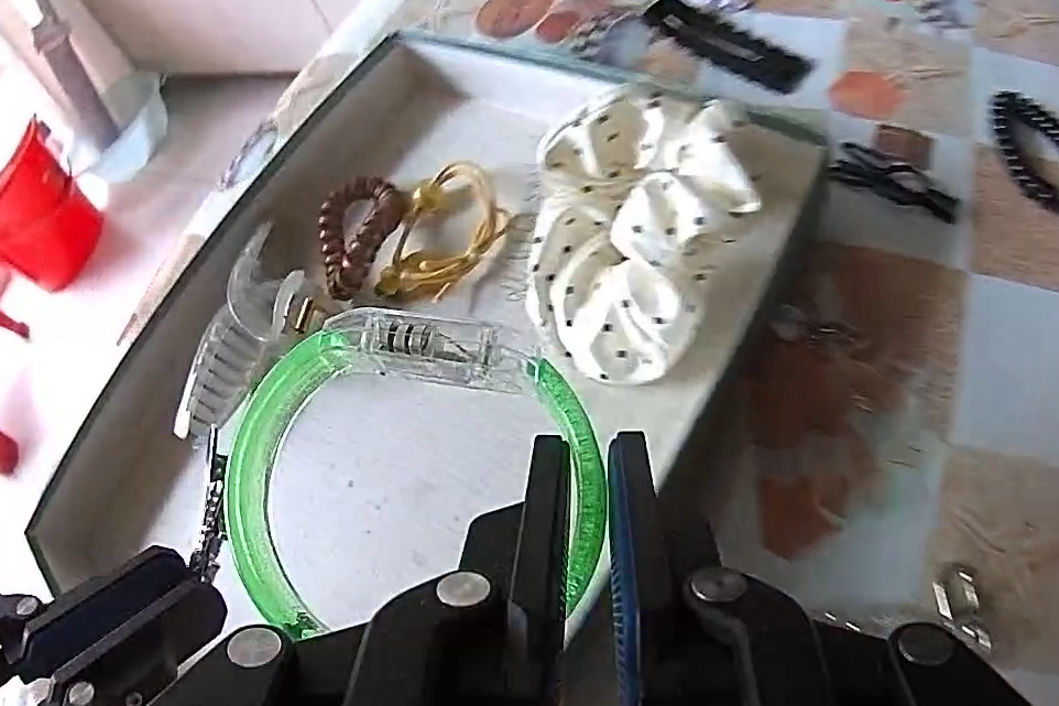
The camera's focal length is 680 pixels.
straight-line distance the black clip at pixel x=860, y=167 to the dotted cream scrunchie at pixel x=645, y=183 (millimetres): 102
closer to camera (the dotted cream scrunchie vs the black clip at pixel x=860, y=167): dotted cream scrunchie
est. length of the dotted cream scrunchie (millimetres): 92
